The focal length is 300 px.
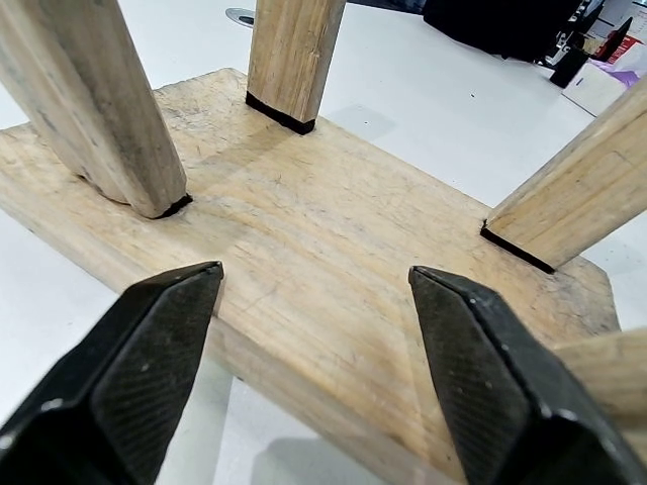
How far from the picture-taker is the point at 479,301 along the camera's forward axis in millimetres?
68

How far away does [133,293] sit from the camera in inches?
2.82

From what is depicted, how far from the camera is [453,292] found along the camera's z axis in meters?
0.08

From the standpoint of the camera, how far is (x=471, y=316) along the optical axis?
66mm

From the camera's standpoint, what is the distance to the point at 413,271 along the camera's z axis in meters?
0.10
